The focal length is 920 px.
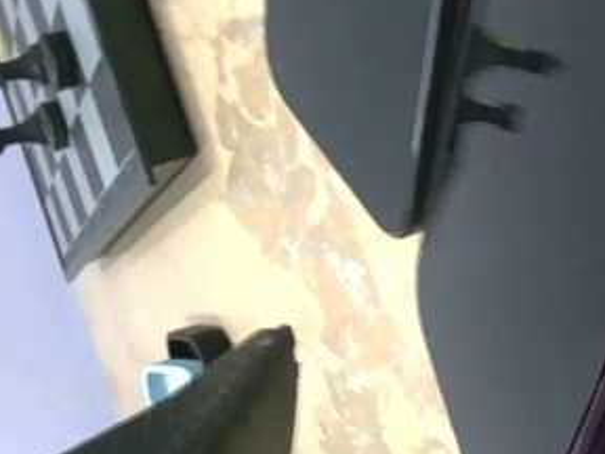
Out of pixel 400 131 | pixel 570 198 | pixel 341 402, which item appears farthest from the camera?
pixel 341 402

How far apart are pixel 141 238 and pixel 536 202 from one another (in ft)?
1.17

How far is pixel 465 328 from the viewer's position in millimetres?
169

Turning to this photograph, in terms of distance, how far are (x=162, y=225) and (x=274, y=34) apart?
21.0 centimetres

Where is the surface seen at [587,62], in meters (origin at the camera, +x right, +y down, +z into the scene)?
(0.037, -0.022, 0.115)

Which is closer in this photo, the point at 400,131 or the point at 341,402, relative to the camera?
the point at 400,131

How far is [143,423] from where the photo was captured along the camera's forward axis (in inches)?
4.19

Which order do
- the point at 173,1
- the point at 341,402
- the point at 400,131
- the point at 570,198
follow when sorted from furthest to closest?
the point at 173,1, the point at 341,402, the point at 400,131, the point at 570,198

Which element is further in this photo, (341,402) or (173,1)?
(173,1)

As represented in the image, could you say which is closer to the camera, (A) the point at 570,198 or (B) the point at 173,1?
(A) the point at 570,198

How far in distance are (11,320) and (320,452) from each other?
563 millimetres

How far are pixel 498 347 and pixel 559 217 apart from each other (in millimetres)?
36

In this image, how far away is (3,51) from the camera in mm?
553

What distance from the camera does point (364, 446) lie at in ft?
0.89

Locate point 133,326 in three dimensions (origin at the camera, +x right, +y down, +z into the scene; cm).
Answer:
(-10.0, 6.1, 57.8)

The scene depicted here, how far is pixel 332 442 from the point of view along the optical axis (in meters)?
0.29

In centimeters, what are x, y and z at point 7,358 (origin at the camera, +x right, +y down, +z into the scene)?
(-24.2, 11.0, 81.2)

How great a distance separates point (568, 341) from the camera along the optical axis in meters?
0.13

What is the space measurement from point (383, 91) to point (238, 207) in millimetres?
140

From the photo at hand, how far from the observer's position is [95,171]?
409mm

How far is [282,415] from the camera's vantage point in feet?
0.46

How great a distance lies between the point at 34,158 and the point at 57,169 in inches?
2.90

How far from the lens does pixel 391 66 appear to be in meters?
0.17
